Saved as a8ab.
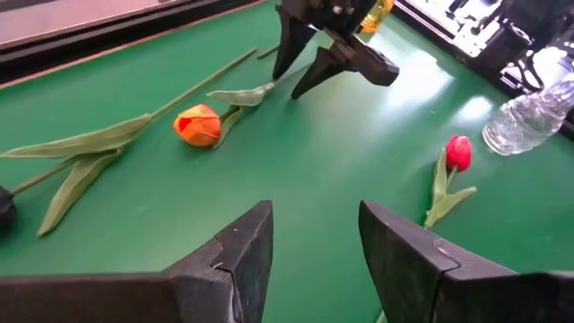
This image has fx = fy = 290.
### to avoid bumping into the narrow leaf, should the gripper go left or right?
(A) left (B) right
(B) right

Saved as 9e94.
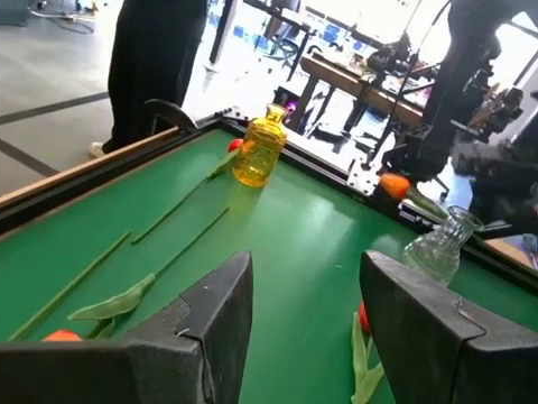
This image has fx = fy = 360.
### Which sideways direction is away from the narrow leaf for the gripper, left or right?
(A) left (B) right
(A) left

